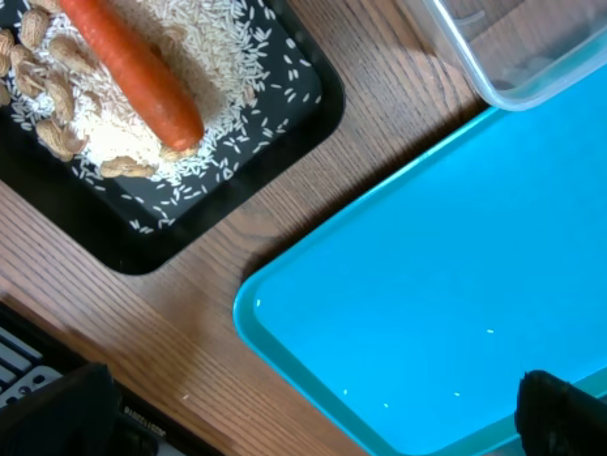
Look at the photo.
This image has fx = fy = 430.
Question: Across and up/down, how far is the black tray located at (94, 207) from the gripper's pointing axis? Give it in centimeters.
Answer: Left by 15.0 centimeters; down by 3.6 centimeters

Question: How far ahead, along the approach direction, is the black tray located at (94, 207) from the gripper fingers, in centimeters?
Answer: Around 19.4 centimeters

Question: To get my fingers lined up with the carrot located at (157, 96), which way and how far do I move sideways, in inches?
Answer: Left by 3.4 inches

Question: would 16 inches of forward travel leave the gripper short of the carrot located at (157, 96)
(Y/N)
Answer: N

